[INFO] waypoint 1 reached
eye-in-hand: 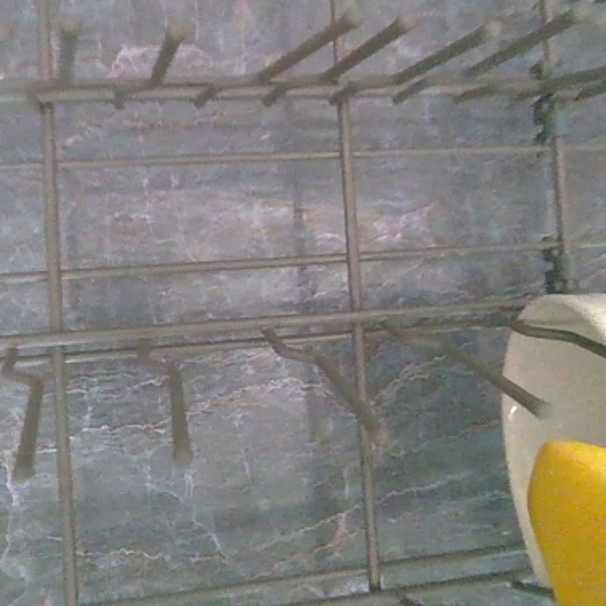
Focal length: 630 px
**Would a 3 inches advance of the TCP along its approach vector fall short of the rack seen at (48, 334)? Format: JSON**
{"result": true}

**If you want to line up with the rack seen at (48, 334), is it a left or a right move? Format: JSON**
{"result": "left"}

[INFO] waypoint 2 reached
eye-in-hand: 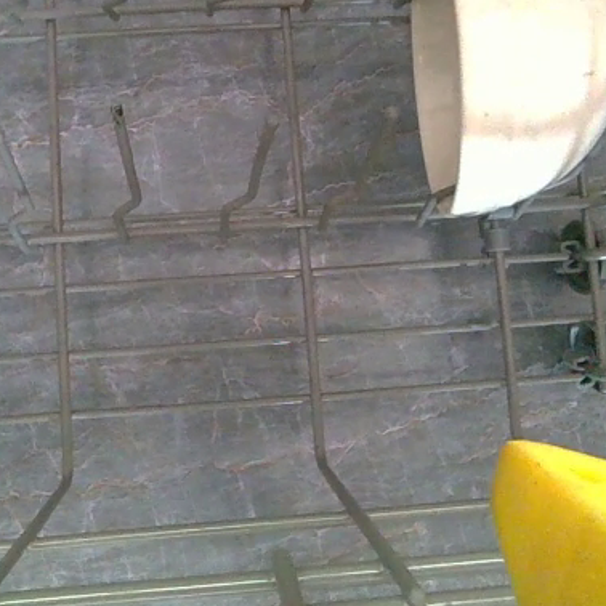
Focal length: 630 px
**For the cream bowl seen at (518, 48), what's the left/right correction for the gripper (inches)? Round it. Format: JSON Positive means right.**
{"right_in": 3}

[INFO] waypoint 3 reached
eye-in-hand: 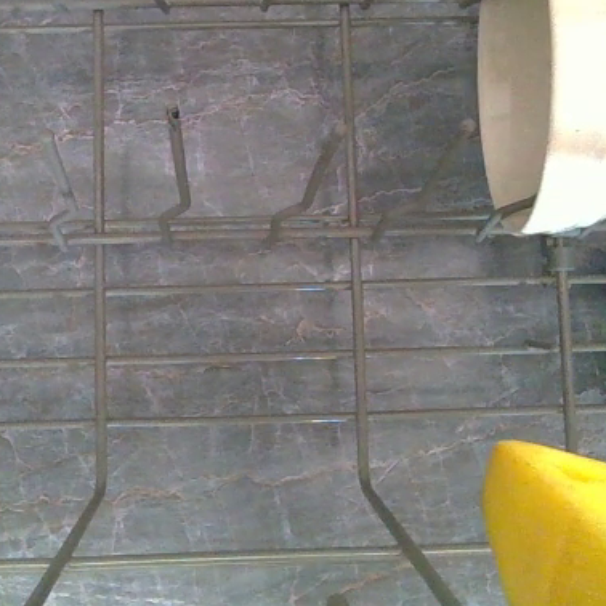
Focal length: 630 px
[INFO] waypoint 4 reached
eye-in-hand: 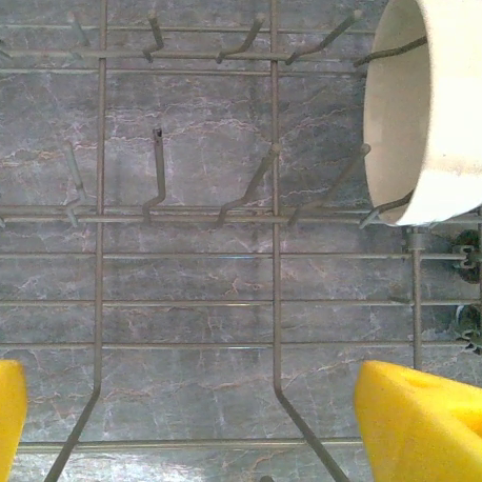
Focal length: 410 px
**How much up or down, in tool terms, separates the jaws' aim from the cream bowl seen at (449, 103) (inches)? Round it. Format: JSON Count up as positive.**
{"up_in": 2}

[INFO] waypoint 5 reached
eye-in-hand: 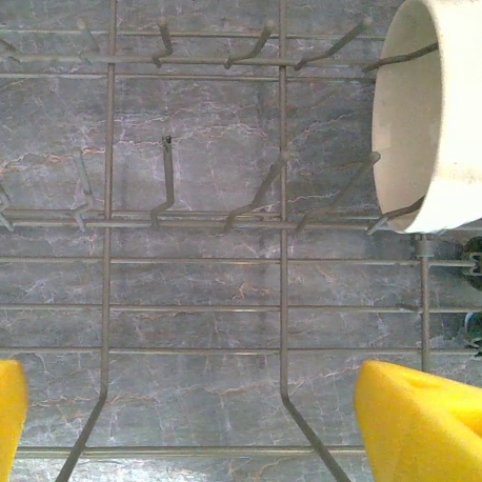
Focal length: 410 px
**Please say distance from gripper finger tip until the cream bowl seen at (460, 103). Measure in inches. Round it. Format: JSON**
{"result_in": 6}

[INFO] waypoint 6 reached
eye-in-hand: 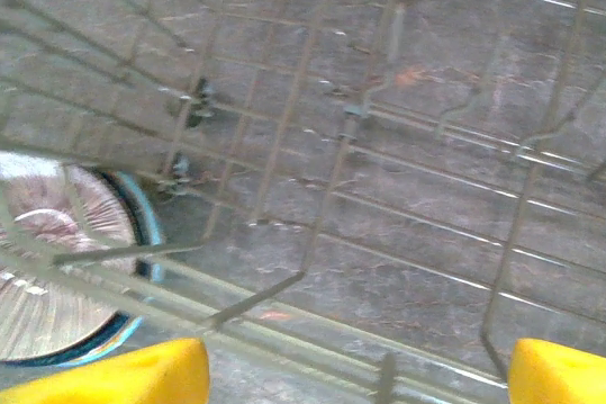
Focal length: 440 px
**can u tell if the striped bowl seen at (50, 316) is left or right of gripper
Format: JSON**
{"result": "left"}

